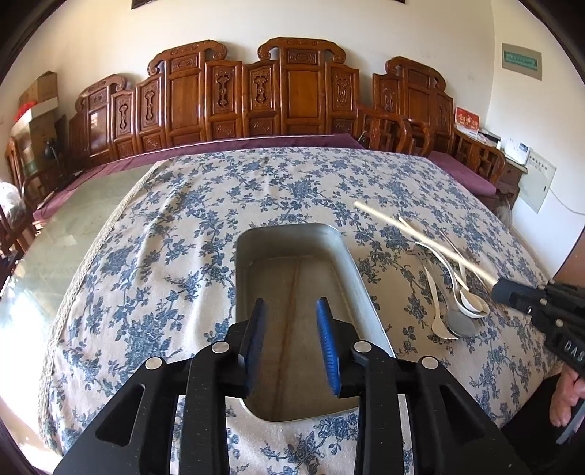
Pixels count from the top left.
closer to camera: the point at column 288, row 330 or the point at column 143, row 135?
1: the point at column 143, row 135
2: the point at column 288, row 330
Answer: 2
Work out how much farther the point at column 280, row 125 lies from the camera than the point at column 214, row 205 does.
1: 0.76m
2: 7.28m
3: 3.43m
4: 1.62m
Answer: 1
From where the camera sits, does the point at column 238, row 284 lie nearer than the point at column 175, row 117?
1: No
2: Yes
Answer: 2
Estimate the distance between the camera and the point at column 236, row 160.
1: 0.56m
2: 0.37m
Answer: 1
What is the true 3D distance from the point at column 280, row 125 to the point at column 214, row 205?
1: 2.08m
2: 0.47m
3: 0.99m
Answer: 3
